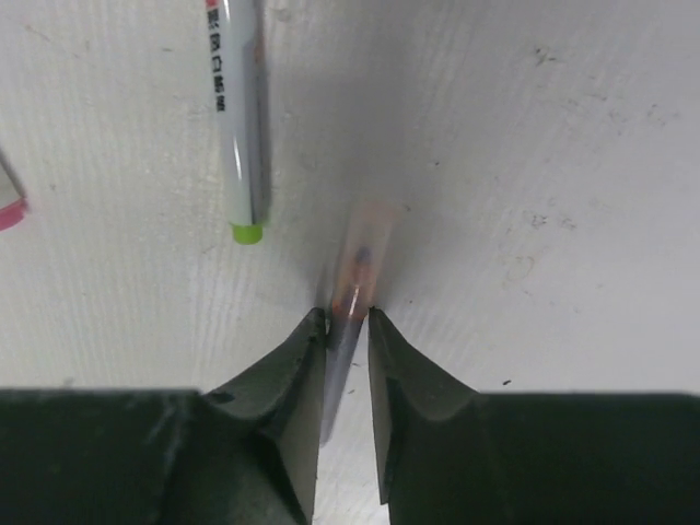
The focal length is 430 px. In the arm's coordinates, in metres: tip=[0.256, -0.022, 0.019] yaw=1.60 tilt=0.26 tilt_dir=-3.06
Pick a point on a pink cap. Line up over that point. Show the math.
Pink cap: at (11, 213)
Where the gripper would land: (347, 315)
Error right in the picture ≈ -0.096 m
Error up in the picture ≈ 0.043 m
Picture right, in the arm's axes = (cos(yaw), sin(yaw)) = (cos(1.60), sin(1.60)) = (-0.029, 1.000)
Picture up, in the arm's axes = (-sin(yaw), cos(yaw)) = (-1.000, -0.029)
Move = error right × picture right + error up × picture up = -0.096 × (-0.029, 1.000) + 0.043 × (-1.000, -0.029) = (-0.040, -0.097) m
Goal = tip + move = (0.256, -0.022) + (-0.040, -0.097) = (0.216, -0.119) m
Length of the move = √((-0.040)² + (-0.097)²) = 0.105 m
Lined up to begin with (within 0.02 m)? 0.105 ≥ 0.02, so no
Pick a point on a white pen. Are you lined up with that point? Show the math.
White pen: at (232, 19)
Where the gripper would land: (347, 315)
Error right in the picture ≈ -0.023 m
Error up in the picture ≈ 0.092 m
Picture right, in the arm's axes = (cos(yaw), sin(yaw)) = (cos(1.60), sin(1.60)) = (-0.029, 1.000)
Picture up, in the arm's axes = (-sin(yaw), cos(yaw)) = (-1.000, -0.029)
Move = error right × picture right + error up × picture up = -0.023 × (-0.029, 1.000) + 0.092 × (-1.000, -0.029) = (-0.091, -0.026) m
Goal = tip + move = (0.256, -0.022) + (-0.091, -0.026) = (0.165, -0.048) m
Length of the move = √((-0.091)² + (-0.026)²) = 0.095 m
Lined up (within 0.02 m)? 0.095 ≥ 0.02, so no
